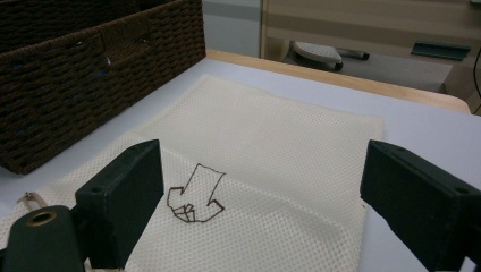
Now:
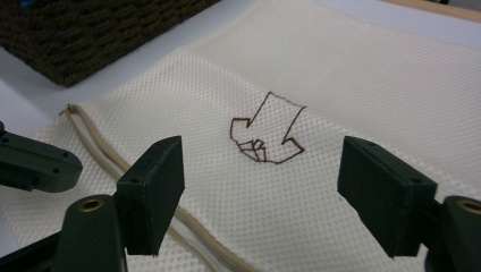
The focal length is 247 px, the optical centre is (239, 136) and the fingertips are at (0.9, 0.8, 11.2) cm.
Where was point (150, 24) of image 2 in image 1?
[102, 112]
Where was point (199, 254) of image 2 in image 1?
out of view
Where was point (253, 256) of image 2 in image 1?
out of view
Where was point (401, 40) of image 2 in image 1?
[301, 110]
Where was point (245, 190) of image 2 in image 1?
[177, 247]
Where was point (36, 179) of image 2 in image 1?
out of view
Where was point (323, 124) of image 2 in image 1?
[238, 185]
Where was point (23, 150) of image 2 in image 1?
out of view
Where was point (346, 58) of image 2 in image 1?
[260, 128]
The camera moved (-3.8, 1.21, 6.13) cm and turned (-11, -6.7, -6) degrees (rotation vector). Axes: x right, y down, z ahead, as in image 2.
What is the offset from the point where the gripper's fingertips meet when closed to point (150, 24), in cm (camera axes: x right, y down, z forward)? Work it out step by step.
Same point in image 1: (102, 112)
Lens distortion: small
With the camera's turn undone = (102, 112) rotated by (11, 6.7, 6) degrees = (138, 53)
Parallax in y = 53 − 24 = 29 px
Pixels from centre = 53 − 136 = -83 px
Depth = (focal length × move down − pixels from centre × move ahead) ÷ parallax = (247 × 1.21 − (-83) × 6.13) ÷ 29 = (298.87 − (-508.79)) ÷ 29 = 807.66 ÷ 29 = 27.9 cm
Right of the camera ≈ -10.2 cm
Down from the camera ≈ -12.8 cm
Offset = (right, down, depth) − fingertips = (-10.2, -12.8, 27.9) − (0.9, 0.8, 11.2) = (-11.1, -13.6, 16.7) cm
Between the fingers? no
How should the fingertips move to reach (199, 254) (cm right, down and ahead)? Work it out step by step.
Same point in image 1: out of view, so can't triangulate
Depth ≈ 13.4 cm
Right of the camera = (x − centre x) × depth ÷ focal length = (199 − 239) × 13.4 ÷ 247 = -2.2 cm
Down from the camera = (y − centre y) × depth ÷ focal length = (254 − 136) × 13.4 ÷ 247 = 6.4 cm
Offset = (right, down, depth) − fingertips = (-2.2, 6.4, 13.4) − (0.9, 0.8, 11.2) = (-3.1, 5.6, 2.2) cm
Between the fingers? no
